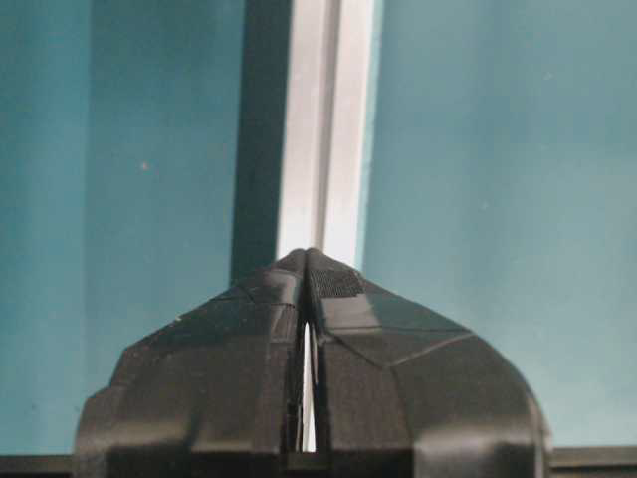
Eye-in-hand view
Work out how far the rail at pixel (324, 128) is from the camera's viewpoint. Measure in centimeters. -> 25 cm
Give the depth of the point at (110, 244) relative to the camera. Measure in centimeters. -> 30 cm
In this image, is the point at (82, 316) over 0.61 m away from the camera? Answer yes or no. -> no
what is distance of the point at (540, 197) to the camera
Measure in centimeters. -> 30 cm
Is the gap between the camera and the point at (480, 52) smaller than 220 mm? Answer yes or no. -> no
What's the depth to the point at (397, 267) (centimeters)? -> 31 cm
